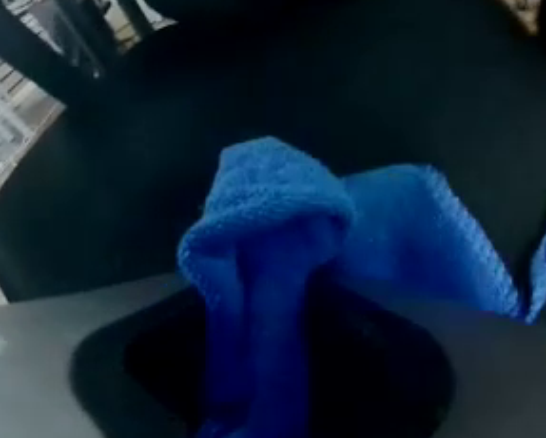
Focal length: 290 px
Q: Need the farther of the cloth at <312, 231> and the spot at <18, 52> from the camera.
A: The spot at <18, 52>.
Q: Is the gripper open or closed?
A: It's not clear from this view.
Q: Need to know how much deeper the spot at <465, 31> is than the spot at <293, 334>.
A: 8.7 centimeters.
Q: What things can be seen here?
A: Blue cloth, large black surface, grey band with a dark cutout, dark bars at upper left
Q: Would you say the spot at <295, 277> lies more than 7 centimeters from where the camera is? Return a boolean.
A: True
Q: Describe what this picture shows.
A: A fuzzy blue cloth hangs folded in front of a large, smooth black surface. A grey band with a dark cutout runs along the bottom, in front of which part of the cloth hangs down. Bits of a lighter, cluttered background show at the upper corners.
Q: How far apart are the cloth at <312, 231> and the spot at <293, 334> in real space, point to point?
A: 3.4 centimeters.
